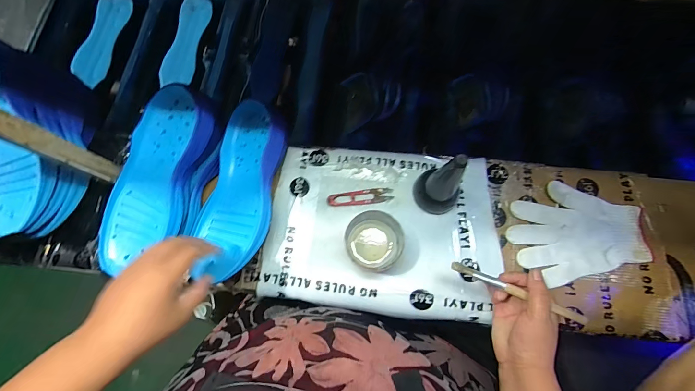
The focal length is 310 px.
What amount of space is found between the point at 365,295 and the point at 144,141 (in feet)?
1.251

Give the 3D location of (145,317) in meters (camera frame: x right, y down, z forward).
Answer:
(-0.194, 0.117, 0.298)

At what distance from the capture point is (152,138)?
43.5 centimetres

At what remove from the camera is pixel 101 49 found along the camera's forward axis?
0.672m

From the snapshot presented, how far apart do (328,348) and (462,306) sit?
0.229 meters

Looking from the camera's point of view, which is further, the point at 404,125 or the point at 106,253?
the point at 404,125

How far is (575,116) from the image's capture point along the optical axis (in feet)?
1.805

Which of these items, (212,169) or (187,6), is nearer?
(212,169)

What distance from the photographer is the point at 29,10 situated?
2.098ft

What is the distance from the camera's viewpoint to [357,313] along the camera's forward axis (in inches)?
18.65

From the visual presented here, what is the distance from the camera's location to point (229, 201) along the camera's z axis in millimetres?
464

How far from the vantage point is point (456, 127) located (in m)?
0.570

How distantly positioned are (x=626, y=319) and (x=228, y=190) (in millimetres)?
613

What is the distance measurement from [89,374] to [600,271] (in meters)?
0.623

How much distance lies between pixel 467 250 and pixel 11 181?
0.661 m

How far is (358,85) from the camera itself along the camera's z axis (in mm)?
548

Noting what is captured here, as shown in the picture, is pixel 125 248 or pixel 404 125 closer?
pixel 125 248

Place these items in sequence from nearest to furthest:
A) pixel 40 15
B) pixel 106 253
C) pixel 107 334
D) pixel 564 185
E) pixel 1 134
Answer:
1. pixel 107 334
2. pixel 1 134
3. pixel 106 253
4. pixel 564 185
5. pixel 40 15

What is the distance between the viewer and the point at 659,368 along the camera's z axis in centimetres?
38.6

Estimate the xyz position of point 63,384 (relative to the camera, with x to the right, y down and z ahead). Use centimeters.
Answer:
(-22.9, 15.2, 25.0)

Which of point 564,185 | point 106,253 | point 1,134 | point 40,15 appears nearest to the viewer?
point 1,134

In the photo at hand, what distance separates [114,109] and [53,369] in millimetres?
545

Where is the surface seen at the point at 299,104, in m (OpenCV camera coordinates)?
(-0.096, -0.182, 0.622)
